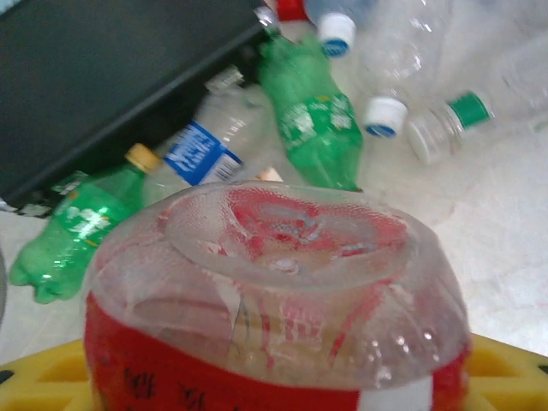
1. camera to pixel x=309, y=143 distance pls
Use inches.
9.8 in from the camera.
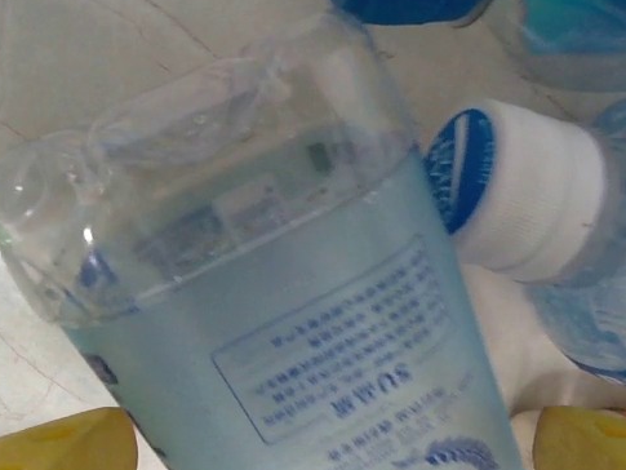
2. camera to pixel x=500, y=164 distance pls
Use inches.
3.1 in from the camera.
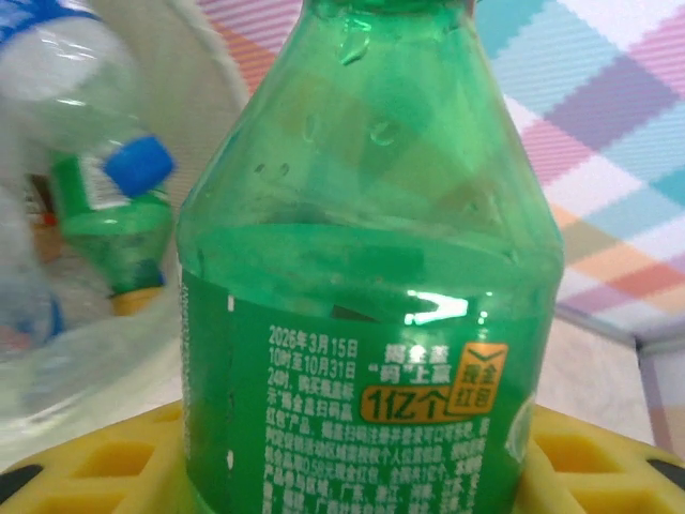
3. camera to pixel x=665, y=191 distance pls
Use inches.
19.5 in from the camera.
